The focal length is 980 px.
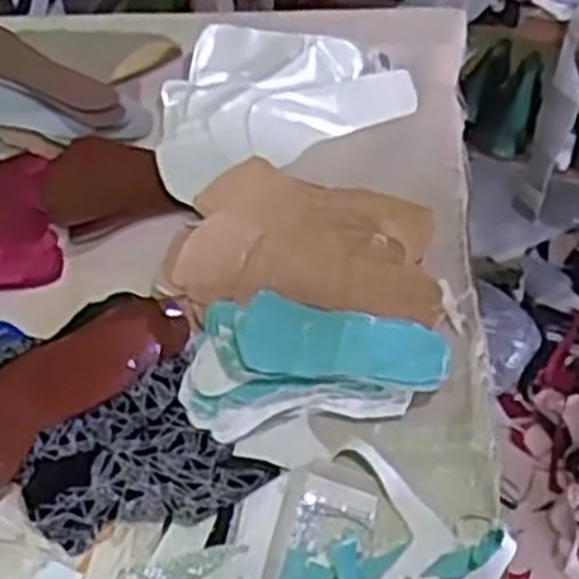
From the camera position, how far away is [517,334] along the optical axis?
153.7 cm

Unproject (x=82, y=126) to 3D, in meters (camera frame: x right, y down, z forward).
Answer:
(-0.190, -0.149, 0.919)

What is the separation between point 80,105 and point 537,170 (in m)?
0.76

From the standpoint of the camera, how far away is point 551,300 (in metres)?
1.76

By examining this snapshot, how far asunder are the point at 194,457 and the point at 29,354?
0.15 m

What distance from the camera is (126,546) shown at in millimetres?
693

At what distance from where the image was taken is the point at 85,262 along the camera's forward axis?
851mm

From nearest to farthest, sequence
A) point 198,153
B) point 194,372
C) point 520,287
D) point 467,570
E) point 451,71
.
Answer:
1. point 467,570
2. point 194,372
3. point 198,153
4. point 451,71
5. point 520,287

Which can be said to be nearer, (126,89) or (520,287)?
(126,89)

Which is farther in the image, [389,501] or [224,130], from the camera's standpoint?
[224,130]

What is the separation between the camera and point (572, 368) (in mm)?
1641

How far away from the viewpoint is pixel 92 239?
0.86 m

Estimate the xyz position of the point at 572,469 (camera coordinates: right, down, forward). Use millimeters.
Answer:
(447, 284, 1536)

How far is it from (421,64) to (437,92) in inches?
1.62

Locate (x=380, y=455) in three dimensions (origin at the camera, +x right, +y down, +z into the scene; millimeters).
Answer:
(68, 125, 730)

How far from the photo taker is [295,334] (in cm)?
76.5

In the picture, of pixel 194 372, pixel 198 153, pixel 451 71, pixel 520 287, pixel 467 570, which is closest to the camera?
pixel 467 570

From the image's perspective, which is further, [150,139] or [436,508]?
[150,139]

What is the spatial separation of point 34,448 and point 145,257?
204 millimetres

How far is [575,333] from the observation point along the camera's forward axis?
1.68 metres

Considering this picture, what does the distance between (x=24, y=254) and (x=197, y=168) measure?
16.9 centimetres

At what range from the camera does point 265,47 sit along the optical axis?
937mm

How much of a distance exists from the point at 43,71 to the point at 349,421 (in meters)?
0.45
